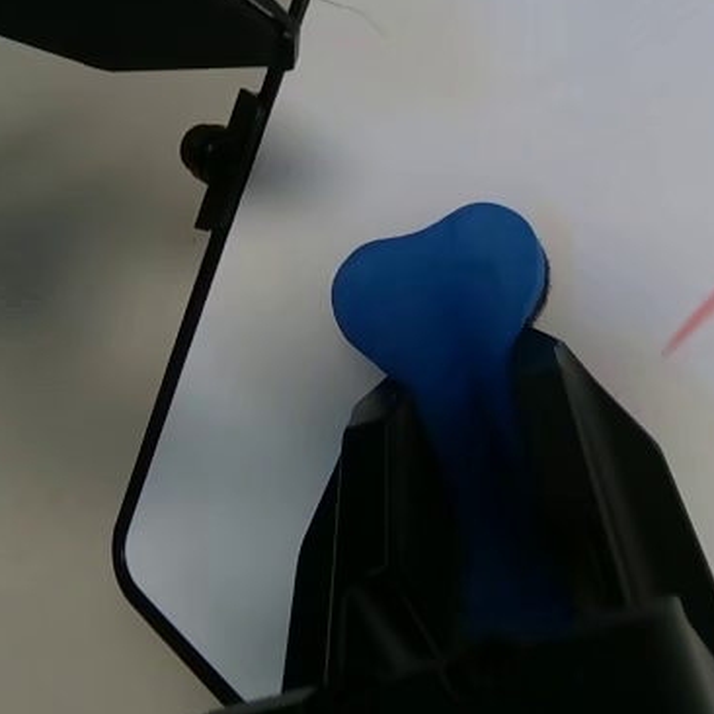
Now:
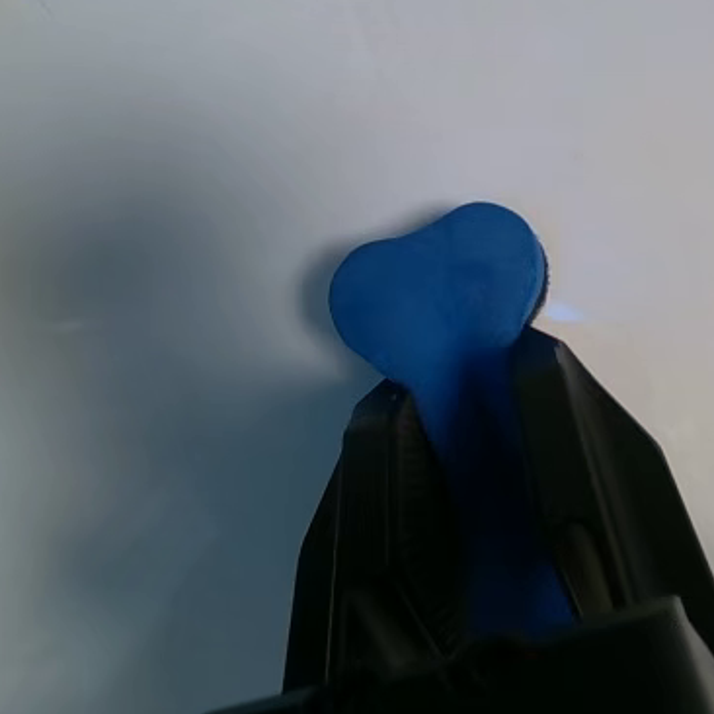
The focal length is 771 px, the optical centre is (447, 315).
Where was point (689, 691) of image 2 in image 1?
on the gripper
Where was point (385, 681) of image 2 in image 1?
on the gripper
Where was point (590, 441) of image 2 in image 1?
on the gripper
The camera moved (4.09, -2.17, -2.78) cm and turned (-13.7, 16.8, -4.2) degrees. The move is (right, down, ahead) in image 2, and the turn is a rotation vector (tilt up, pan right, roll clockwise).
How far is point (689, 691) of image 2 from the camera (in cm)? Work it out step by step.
Same point in image 1: it moves with the camera, so can't triangulate
Depth ≈ 5.9 cm
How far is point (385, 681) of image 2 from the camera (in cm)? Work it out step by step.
Same point in image 1: it moves with the camera, so can't triangulate
Depth ≈ 6.9 cm
